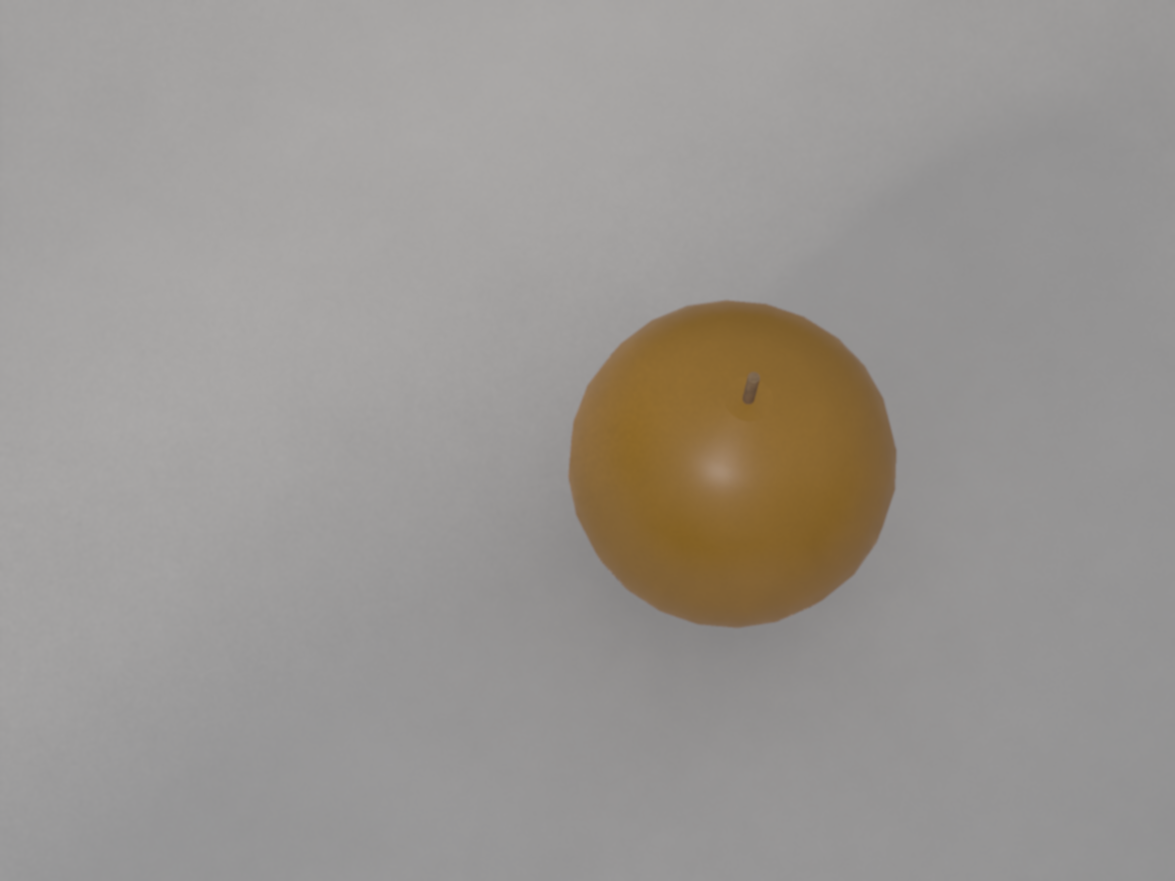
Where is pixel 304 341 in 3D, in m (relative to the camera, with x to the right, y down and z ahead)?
(-0.066, -0.023, 0.674)

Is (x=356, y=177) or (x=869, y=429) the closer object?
(x=869, y=429)

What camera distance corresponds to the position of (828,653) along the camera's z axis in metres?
0.650

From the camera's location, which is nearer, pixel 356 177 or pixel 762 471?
pixel 762 471

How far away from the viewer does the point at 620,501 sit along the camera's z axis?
60.7 centimetres

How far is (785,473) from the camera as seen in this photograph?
59.9 cm

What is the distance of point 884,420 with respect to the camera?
0.620m

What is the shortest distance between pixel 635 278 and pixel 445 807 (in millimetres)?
137

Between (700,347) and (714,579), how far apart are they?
4.9cm

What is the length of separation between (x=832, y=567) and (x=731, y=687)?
47 millimetres

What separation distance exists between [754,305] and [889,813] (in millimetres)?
115

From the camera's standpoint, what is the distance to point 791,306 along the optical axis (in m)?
0.685

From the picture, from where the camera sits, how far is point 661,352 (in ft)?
2.006

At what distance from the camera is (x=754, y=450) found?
0.598 m

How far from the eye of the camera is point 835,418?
60.6 centimetres

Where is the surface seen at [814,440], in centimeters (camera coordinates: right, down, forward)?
(4.7, 0.0, 60.2)

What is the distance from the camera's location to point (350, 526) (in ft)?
2.151

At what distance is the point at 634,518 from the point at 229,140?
157 mm

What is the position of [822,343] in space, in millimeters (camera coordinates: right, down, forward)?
(50, -21, 617)

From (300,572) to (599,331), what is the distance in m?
0.092

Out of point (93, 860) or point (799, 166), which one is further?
point (799, 166)
